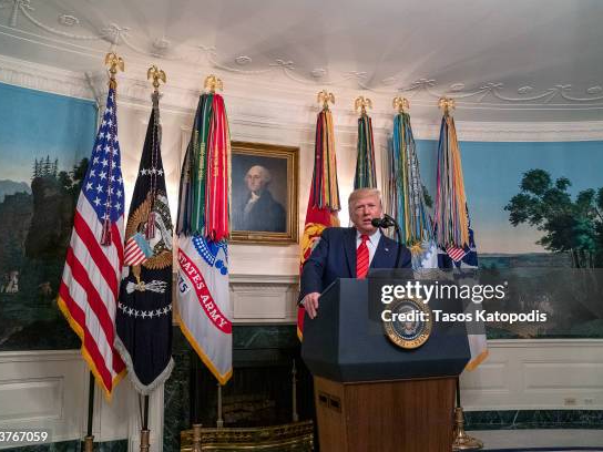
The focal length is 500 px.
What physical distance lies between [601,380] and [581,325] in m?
0.59

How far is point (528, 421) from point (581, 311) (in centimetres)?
133

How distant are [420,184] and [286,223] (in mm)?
1333

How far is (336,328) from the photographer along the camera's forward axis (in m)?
1.72

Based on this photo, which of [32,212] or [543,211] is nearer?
[32,212]

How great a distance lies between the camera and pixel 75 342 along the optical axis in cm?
403

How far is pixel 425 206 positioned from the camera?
15.6 ft

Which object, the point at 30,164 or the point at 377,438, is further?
the point at 30,164

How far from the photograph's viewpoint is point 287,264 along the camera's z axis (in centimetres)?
470

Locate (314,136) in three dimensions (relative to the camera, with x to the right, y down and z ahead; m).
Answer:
(0.13, -0.89, 5.06)

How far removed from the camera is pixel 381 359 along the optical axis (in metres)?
1.73

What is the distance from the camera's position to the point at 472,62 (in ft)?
14.9

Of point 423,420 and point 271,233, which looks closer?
point 423,420

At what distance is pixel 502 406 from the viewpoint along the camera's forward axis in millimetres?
5185

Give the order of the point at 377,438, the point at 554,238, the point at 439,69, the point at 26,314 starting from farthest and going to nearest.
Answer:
the point at 554,238 → the point at 439,69 → the point at 26,314 → the point at 377,438

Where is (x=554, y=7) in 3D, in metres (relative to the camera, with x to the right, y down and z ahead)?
(1.90, -1.64, 3.76)

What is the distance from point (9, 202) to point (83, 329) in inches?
50.7

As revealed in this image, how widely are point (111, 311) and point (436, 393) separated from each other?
2576 mm

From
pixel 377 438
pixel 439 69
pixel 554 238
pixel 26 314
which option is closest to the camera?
pixel 377 438

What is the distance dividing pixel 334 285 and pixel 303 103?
348 cm

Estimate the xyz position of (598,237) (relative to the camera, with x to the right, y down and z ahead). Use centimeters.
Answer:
(329, 13, 556)

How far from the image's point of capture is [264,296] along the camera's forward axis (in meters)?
4.53

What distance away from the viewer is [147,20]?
12.6 ft
